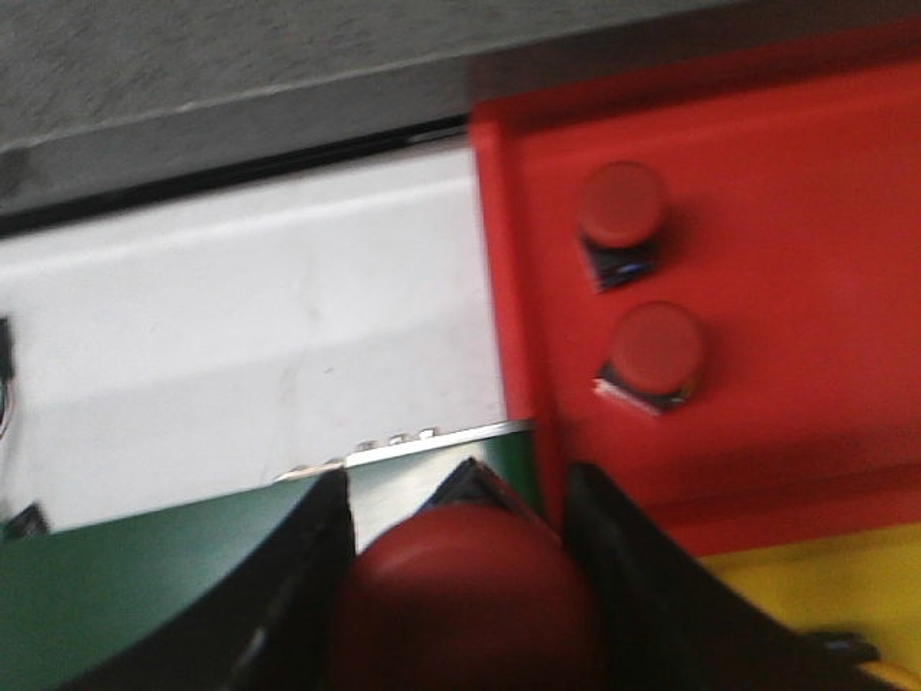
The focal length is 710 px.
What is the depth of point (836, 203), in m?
0.357
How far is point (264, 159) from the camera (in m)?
0.420
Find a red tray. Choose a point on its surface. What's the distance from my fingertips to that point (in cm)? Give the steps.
Where the fingertips would meet: pixel (473, 523), depth ~ 11.7 cm
Red tray: pixel (792, 169), depth ~ 36.5 cm
Forward = object depth - fingertip depth = 36.5 - 11.7 = 24.8 cm
Right of the fingertips ~ 16.9 cm
Down from the fingertips ~ -11.3 cm
Distance = sqrt(forward**2 + right**2 + down**2) = sqrt(24.8**2 + 16.9**2 + (-11.3)**2) = 32.1 cm
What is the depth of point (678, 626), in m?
0.070
